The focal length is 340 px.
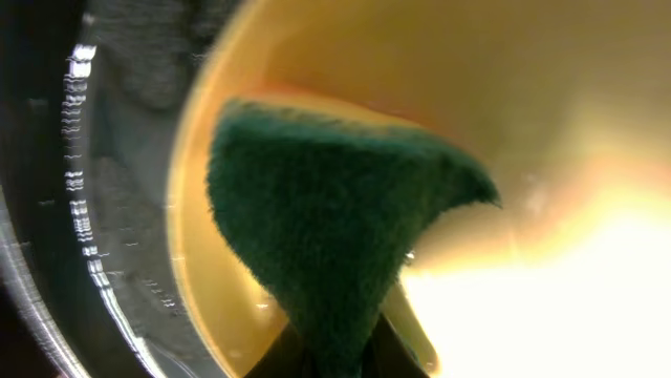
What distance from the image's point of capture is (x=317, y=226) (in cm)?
7.5

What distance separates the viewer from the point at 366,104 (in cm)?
8.7

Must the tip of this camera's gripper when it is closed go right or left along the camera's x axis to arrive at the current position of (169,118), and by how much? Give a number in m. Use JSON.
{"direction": "left", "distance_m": 0.043}

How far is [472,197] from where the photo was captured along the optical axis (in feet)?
0.308

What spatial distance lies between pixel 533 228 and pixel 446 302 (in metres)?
0.035

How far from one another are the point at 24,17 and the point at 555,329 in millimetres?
170

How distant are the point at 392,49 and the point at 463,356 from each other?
3.97 inches

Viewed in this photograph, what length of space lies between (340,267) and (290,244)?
12 mm

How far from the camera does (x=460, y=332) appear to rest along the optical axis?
0.112 metres

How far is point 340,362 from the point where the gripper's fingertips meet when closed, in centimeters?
2.5

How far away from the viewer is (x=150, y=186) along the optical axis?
0.327 ft

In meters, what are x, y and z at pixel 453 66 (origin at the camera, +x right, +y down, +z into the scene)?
(0.028, -0.029, 0.081)

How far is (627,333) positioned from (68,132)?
0.175 metres

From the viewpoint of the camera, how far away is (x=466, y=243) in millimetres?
99

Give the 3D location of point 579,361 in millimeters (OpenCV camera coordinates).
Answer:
(80, 57, 112)

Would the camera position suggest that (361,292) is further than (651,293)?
No

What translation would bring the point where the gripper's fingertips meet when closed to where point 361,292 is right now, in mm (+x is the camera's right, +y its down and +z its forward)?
(6, -11, -20)

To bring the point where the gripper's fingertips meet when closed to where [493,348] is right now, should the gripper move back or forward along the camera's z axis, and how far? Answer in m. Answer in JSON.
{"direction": "forward", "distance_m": 0.018}

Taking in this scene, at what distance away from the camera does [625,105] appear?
7.8 cm

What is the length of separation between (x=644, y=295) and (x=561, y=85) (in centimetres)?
6.8

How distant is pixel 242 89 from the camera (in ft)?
0.282

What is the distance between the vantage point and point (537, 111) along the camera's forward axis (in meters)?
0.083

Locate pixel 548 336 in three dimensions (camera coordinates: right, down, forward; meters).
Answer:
(0.068, 0.048, 0.109)
